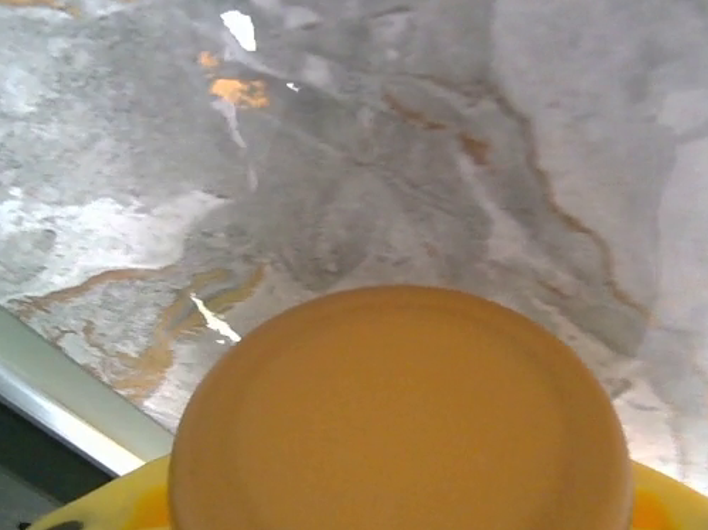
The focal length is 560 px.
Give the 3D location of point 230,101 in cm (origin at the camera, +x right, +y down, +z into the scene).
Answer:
(-1.4, -1.9, 6.6)

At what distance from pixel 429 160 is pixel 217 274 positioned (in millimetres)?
35

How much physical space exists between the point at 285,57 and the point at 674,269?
54 millimetres

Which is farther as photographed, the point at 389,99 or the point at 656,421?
the point at 656,421

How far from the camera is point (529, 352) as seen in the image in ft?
0.217

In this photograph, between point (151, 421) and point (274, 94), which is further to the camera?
point (151, 421)

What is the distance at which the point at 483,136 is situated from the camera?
63 millimetres

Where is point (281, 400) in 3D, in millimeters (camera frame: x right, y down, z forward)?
(-8, 15, 64)

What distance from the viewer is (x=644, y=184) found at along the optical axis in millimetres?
62

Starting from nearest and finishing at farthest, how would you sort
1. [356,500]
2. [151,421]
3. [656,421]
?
[356,500] < [656,421] < [151,421]

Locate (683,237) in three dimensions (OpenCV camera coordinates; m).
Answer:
(0.040, -0.003, 0.065)

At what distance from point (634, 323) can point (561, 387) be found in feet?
0.060

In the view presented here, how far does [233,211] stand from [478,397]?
0.129 feet

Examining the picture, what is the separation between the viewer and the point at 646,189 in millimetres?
62

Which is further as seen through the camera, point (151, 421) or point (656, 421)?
point (151, 421)

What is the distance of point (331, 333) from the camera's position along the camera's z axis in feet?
0.226

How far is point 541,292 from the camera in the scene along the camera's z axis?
7.3cm

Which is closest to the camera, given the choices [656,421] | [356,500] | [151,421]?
[356,500]

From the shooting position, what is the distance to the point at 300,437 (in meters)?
0.061

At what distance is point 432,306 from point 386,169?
18mm

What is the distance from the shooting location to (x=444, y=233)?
71mm

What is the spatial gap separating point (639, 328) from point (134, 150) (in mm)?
71

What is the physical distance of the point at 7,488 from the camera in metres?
0.114
